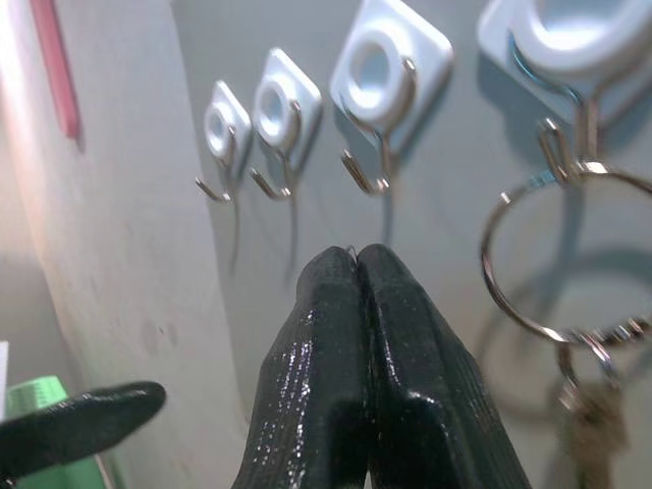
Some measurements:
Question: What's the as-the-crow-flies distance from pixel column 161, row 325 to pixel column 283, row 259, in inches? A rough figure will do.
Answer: 11 inches or so.

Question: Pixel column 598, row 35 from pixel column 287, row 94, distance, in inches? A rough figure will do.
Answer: They're about 5 inches apart.

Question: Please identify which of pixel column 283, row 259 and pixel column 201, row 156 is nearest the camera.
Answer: I'd say pixel column 283, row 259.

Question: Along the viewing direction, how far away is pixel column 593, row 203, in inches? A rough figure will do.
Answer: 3 inches, roughly.

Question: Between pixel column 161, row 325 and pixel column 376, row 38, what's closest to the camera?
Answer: Pixel column 376, row 38.

